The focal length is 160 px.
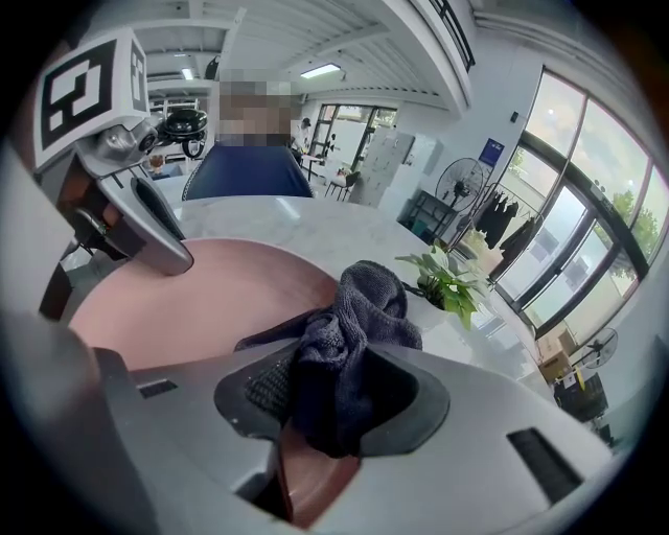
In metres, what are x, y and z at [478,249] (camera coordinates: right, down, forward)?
(2.742, -0.272, 2.360)

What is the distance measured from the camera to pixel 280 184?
0.533m

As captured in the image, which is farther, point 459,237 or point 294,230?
point 459,237

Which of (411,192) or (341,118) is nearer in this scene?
(411,192)

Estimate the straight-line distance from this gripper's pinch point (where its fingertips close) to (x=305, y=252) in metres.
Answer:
0.134

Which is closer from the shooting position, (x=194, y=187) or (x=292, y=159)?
(x=194, y=187)

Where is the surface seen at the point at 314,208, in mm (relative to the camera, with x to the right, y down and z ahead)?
(-42, -119, 328)

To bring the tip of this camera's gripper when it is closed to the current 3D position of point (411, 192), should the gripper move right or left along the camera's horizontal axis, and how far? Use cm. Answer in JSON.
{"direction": "right", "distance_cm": 136.0}

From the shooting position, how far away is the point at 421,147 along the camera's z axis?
85.74 inches

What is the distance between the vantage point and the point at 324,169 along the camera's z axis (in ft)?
13.999

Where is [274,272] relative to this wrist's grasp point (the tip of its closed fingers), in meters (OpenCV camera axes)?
(-0.051, -0.045, 0.041)

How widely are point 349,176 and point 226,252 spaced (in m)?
3.390

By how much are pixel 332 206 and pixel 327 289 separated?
0.905ft

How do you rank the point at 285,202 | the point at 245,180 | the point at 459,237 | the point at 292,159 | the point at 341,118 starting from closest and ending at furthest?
the point at 285,202 < the point at 245,180 < the point at 292,159 < the point at 459,237 < the point at 341,118

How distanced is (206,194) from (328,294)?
0.499 metres

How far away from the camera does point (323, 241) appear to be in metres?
0.249

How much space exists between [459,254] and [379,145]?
268.7cm

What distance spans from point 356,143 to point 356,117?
812 millimetres

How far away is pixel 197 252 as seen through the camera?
12.3 centimetres

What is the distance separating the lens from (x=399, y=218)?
2.791m

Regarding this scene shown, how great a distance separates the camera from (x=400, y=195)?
2.575 meters

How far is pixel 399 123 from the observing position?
251.6cm

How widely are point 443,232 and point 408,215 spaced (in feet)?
2.421

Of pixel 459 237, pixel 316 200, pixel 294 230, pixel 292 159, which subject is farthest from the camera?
pixel 459 237

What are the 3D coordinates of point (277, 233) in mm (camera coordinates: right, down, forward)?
(-85, -45, 227)

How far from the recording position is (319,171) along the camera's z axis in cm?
443.9
